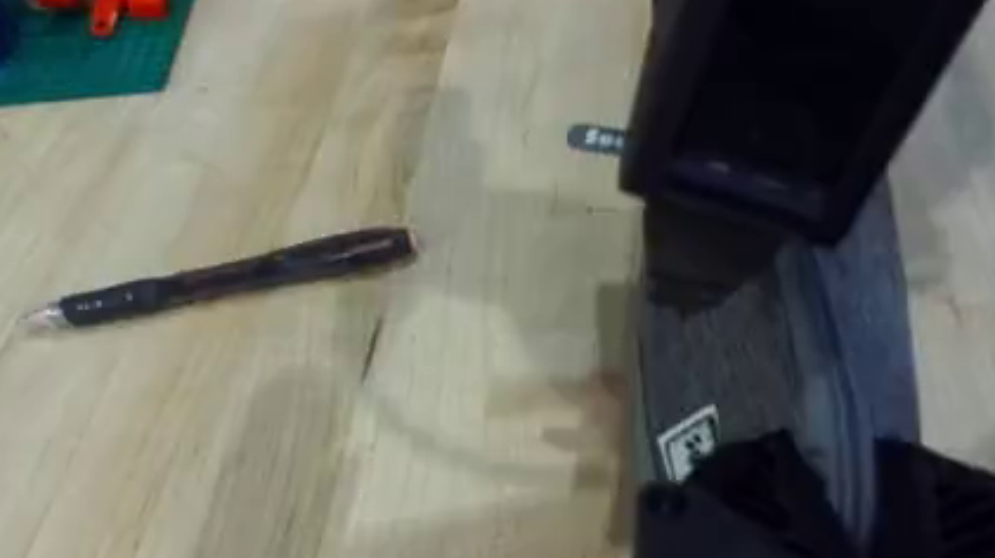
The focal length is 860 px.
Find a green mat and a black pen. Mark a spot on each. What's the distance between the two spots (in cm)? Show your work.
Green mat: pixel (31, 20), depth ≈ 43.1 cm
Black pen: pixel (223, 280), depth ≈ 32.3 cm
Offset in the image plane ≈ 20.4 cm
Depth offset = 43.1 − 32.3 = 10.8 cm
Distance = √(offset in the image plane² + depth offset²) = √(20.4² + 10.8²) = 23.1 cm
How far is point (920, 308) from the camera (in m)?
0.31
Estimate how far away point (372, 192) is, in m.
0.36
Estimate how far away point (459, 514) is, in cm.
27.0
